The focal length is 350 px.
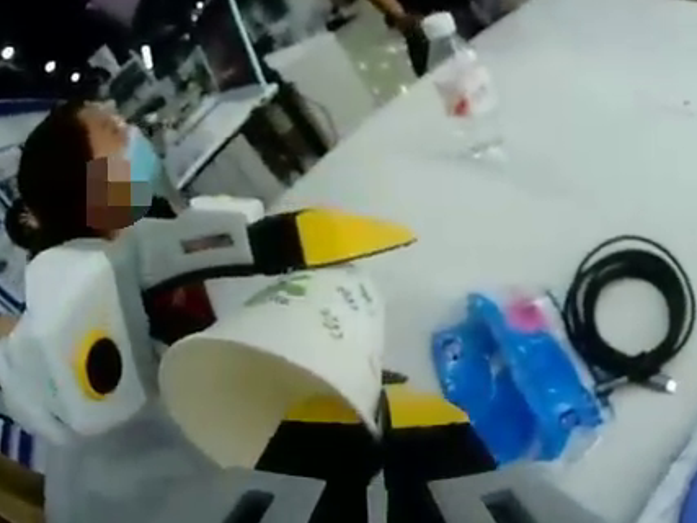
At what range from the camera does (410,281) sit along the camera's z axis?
326mm

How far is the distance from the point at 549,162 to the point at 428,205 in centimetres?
14.6

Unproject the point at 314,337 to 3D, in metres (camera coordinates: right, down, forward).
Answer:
(-0.010, 0.022, 0.096)

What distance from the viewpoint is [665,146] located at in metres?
0.234

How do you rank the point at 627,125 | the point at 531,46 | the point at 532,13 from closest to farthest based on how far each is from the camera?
1. the point at 627,125
2. the point at 531,46
3. the point at 532,13

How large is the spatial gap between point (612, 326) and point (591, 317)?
2.3 centimetres

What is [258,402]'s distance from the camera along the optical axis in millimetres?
93

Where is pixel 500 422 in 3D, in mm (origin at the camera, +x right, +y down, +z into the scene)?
(98, 109, 196)

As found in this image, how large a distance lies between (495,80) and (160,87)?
12.779 feet

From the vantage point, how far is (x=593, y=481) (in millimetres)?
142

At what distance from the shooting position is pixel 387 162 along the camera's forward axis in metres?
0.475

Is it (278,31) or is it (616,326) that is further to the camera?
(278,31)

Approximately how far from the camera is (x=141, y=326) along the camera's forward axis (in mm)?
137

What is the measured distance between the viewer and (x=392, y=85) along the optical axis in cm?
276.4

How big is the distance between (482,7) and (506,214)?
2.399 ft

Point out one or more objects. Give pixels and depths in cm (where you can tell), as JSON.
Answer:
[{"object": "water bottle", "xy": [461, 95]}, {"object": "table", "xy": [660, 95]}, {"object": "blue packet", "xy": [521, 381], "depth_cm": 18.6}, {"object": "coiled black cable", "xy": [627, 308]}]

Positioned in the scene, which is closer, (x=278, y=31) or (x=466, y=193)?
(x=466, y=193)

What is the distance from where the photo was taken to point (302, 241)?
5.22 inches
